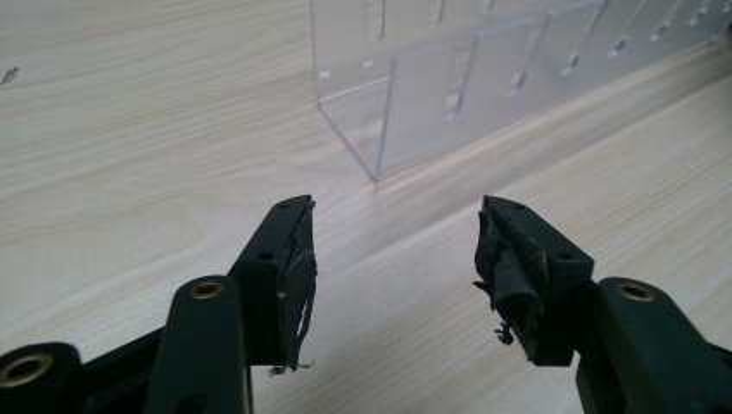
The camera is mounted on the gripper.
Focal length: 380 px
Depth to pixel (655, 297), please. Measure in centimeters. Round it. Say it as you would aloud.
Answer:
Six centimetres.
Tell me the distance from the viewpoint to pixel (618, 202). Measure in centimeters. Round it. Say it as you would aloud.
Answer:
Nineteen centimetres.
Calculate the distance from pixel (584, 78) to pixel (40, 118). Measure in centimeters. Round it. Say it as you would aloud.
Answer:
Thirty centimetres.
